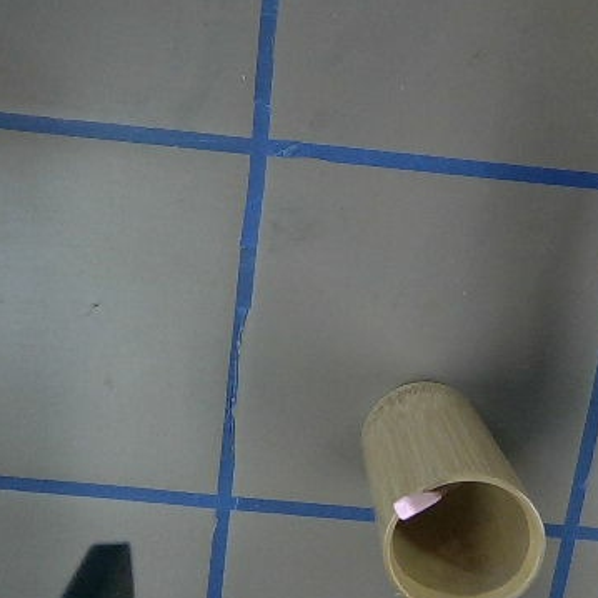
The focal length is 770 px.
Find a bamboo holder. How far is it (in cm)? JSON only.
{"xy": [463, 558], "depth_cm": 43.8}
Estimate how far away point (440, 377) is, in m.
0.503
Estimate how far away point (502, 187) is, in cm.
47.6
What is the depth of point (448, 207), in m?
0.478
